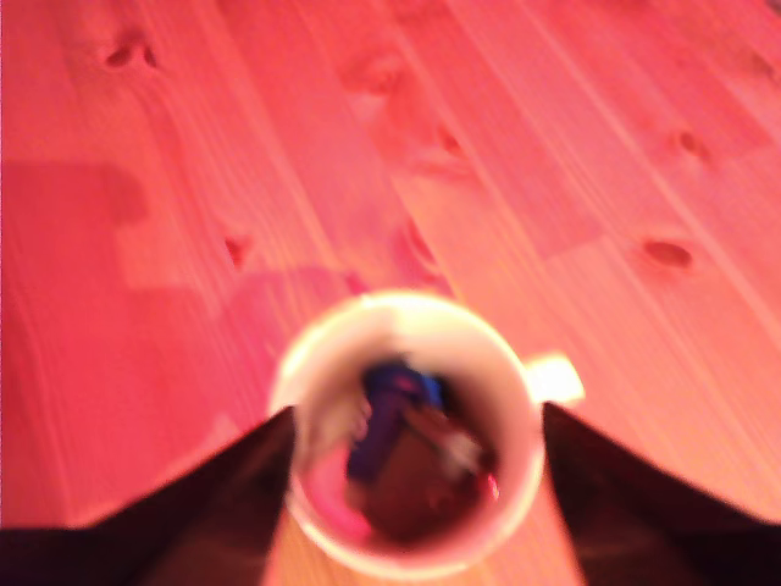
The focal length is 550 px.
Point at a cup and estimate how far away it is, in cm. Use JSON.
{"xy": [443, 341], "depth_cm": 19.1}
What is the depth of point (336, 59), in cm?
33.3
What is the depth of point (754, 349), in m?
0.275
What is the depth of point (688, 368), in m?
0.267
